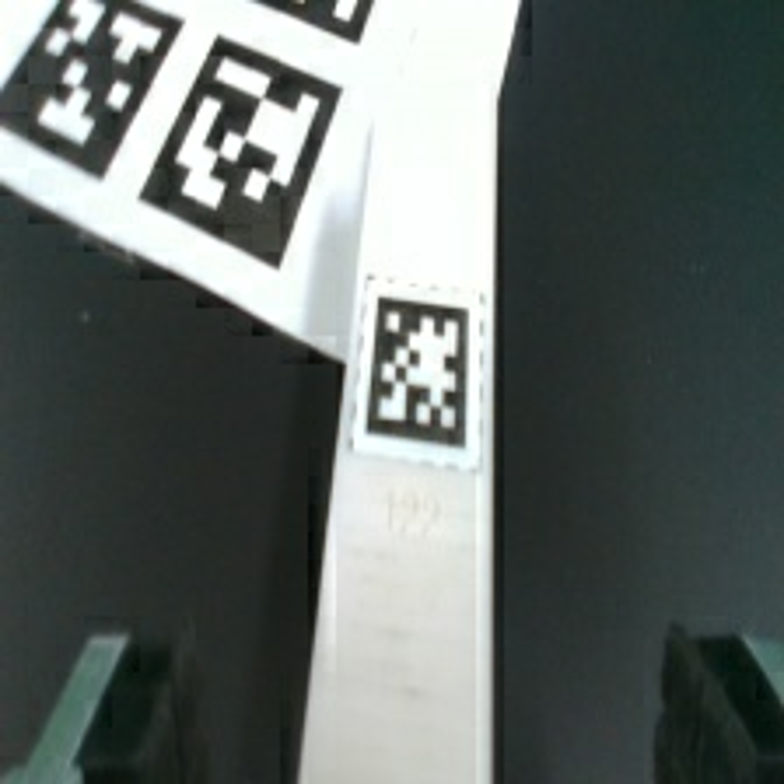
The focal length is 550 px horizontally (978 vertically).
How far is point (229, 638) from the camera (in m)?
0.126
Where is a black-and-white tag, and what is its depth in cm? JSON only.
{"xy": [414, 439], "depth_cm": 10.8}
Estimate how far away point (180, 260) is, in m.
0.162
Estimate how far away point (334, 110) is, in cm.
18.4
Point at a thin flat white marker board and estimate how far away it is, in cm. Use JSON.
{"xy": [176, 106], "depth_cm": 18.4}
